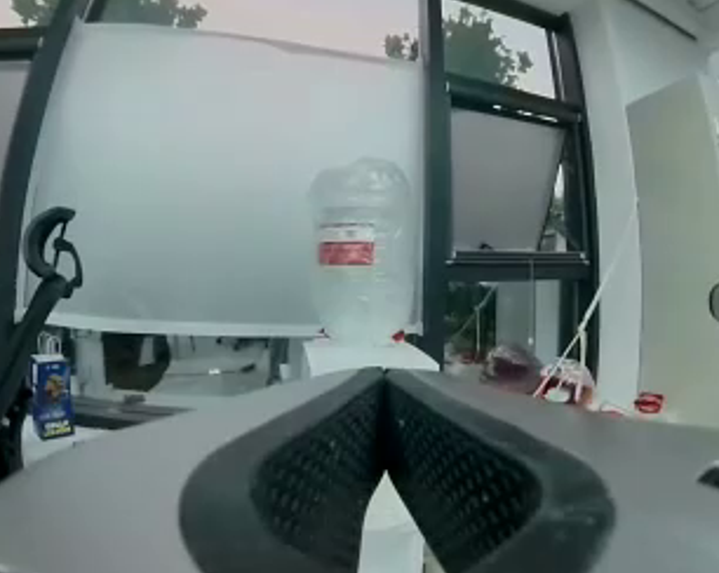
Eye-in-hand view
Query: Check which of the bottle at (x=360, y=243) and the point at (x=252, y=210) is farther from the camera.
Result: the point at (x=252, y=210)
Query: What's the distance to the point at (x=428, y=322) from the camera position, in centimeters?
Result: 144.0cm
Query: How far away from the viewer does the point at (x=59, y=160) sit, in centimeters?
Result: 112.4cm
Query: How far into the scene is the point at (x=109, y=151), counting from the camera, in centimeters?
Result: 116.4cm
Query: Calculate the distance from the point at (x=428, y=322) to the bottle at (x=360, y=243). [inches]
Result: 28.6in
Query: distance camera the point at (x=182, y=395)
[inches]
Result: 54.6in
